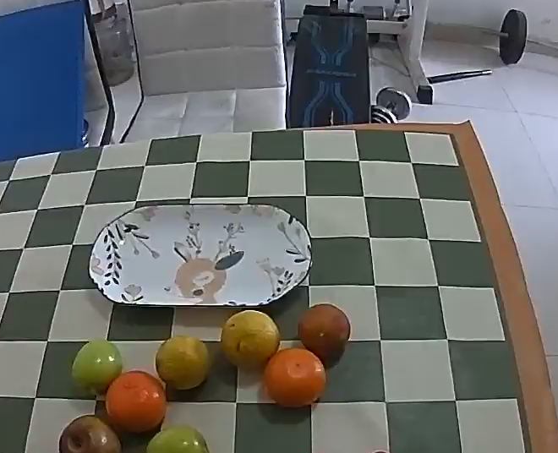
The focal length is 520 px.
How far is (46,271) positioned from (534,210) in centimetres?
159.7

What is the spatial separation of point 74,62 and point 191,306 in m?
0.87

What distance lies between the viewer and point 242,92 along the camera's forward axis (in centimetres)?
139.4

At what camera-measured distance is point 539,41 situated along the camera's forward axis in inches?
95.22

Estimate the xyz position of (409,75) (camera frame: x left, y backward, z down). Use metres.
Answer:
(-0.574, -2.238, -0.698)

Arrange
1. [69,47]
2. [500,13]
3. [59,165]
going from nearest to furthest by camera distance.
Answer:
[59,165] < [69,47] < [500,13]

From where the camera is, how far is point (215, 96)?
1.39 meters

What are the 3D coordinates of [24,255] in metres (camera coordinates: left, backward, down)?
(0.352, -0.666, 0.027)

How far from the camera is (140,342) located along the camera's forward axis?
0.57 metres

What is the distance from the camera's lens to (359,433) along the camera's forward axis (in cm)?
49.3

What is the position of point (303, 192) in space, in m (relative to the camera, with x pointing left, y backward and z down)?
(-0.034, -0.717, -0.047)

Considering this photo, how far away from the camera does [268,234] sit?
655 mm

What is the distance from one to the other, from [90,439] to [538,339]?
1.675 feet

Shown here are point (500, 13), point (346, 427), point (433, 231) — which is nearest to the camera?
point (346, 427)

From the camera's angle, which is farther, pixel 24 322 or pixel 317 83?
pixel 317 83

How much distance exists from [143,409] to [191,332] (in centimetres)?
12.2

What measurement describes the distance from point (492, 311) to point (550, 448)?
0.592ft

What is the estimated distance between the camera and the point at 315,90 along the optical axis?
1.85m

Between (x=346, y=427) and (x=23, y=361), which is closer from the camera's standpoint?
(x=346, y=427)

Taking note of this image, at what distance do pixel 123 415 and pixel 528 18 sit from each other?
2.69 m

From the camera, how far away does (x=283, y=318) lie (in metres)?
0.59

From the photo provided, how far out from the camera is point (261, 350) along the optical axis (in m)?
0.51
